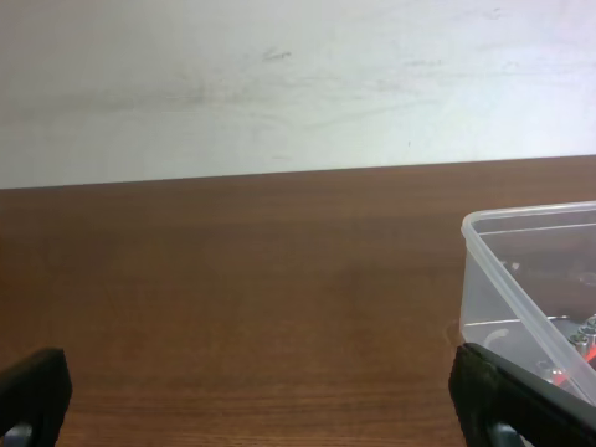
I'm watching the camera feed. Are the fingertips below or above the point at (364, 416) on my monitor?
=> above
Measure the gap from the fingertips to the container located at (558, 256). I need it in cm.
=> 29.2
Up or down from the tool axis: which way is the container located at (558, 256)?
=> down
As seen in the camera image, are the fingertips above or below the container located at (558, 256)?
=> below
